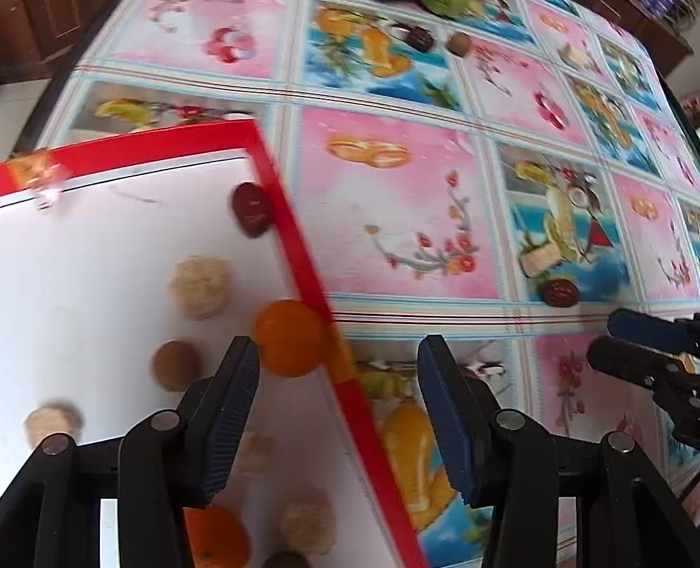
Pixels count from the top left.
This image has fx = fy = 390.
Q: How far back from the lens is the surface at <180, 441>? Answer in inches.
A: 2.9 in
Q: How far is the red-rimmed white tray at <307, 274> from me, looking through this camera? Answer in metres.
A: 0.171 m
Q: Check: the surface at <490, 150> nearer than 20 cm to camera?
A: no
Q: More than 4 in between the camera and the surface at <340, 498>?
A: yes
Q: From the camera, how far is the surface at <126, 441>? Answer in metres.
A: 0.067 m
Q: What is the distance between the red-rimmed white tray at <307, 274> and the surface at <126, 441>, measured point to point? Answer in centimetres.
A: 11.4 cm
